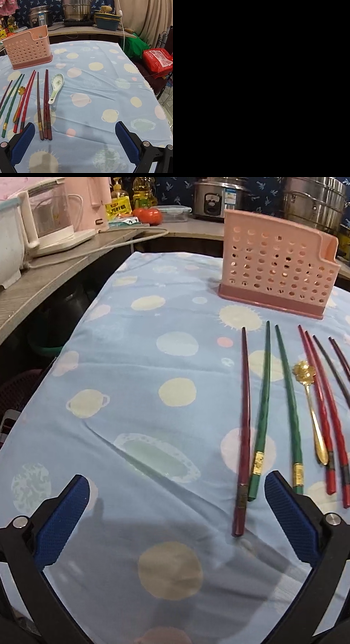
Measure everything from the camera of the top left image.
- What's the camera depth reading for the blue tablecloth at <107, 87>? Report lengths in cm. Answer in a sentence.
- The camera is separated from the blue tablecloth at <107, 87> by 27.1 cm.
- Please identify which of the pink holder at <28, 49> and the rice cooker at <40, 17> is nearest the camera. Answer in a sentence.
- When the pink holder at <28, 49> and the rice cooker at <40, 17> are compared by distance to the camera, the closer is the pink holder.
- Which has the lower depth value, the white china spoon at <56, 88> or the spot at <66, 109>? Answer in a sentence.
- Comparing the white china spoon at <56, 88> with the spot at <66, 109>, the nearer to the camera is the spot at <66, 109>.
